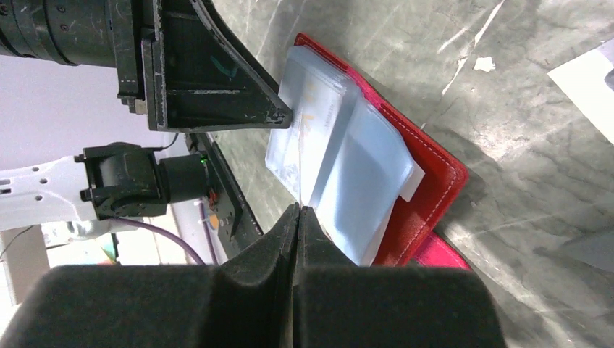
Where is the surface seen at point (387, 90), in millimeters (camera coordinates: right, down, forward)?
(41, -45, 172)

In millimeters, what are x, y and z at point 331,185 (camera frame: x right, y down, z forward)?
(12, 8, 201)

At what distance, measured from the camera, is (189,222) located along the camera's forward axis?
63.5cm

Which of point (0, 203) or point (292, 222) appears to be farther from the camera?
point (0, 203)

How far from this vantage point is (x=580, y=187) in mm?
108

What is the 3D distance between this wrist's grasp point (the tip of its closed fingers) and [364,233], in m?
0.04

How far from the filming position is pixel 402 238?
16.0 centimetres

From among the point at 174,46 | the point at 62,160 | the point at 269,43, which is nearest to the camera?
the point at 174,46

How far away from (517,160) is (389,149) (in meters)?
0.05

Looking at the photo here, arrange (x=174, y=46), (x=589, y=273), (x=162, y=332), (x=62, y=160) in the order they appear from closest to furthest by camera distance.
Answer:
(x=162, y=332), (x=589, y=273), (x=174, y=46), (x=62, y=160)

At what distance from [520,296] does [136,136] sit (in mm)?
723

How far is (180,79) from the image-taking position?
0.18 meters

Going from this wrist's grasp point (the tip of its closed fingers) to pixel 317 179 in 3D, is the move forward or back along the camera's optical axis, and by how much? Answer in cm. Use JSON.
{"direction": "forward", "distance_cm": 5.8}

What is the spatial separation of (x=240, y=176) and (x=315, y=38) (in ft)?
0.67

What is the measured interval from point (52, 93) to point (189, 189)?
349 millimetres

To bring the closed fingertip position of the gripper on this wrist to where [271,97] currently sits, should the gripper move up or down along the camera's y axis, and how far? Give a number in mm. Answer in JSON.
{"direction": "up", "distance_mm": 66}

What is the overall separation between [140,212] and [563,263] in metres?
0.40

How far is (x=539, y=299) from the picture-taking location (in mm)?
125

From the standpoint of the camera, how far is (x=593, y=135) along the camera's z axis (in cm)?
10.3

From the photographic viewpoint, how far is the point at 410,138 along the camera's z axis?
149mm

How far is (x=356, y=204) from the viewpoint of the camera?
0.17m

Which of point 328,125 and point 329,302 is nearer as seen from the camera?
point 329,302

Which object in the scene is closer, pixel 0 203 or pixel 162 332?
pixel 162 332

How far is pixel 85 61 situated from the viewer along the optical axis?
0.591 ft

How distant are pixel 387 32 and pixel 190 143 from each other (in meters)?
0.38

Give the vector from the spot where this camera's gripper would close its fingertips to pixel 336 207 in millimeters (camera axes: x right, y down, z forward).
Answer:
(20, 3, 45)

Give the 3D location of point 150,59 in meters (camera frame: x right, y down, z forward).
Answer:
(-0.084, -0.058, 0.160)
